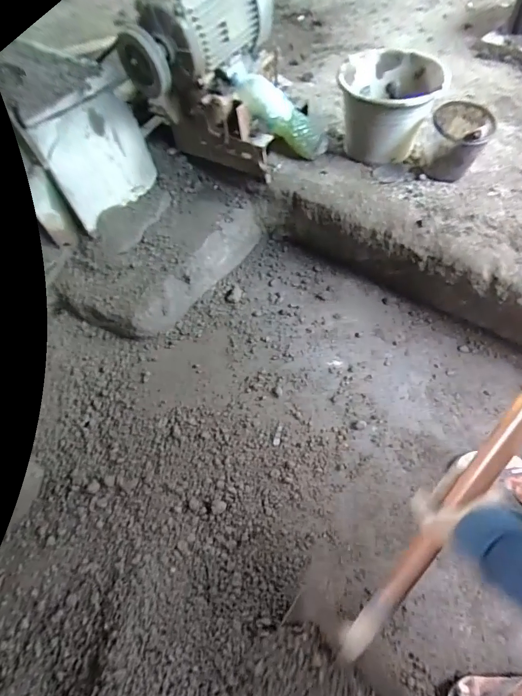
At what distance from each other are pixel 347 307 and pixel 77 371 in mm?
723

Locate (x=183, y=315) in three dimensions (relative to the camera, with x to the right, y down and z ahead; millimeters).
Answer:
(-213, -90, 1092)

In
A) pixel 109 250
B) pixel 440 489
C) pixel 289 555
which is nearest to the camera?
pixel 440 489

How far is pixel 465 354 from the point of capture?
3.226ft

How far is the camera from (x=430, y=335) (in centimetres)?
101.7

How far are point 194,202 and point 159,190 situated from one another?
3.87 inches

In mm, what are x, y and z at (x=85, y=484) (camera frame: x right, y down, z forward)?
(-400, 310, 908)

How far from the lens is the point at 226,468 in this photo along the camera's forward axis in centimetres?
90.6

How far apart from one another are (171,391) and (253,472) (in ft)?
0.95

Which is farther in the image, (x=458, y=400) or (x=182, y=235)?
(x=182, y=235)

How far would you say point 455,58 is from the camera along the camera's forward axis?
1283mm

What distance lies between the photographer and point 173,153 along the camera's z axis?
3.699ft

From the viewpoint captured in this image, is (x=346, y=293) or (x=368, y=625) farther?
(x=346, y=293)

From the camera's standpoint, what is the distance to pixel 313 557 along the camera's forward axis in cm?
82.7

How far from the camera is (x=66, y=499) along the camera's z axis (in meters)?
0.90

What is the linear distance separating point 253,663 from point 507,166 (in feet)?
4.09

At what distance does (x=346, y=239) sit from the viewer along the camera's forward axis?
105.2cm

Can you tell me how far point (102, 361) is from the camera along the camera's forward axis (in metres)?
1.04

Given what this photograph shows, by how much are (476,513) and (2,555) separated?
3.058ft

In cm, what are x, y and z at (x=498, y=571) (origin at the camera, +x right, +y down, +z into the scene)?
(26.4, 24.8, 44.5)

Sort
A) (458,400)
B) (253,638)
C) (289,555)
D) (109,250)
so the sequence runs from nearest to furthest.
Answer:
(253,638) < (289,555) < (458,400) < (109,250)

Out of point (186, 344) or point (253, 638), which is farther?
point (186, 344)

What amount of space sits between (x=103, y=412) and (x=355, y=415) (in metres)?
0.61
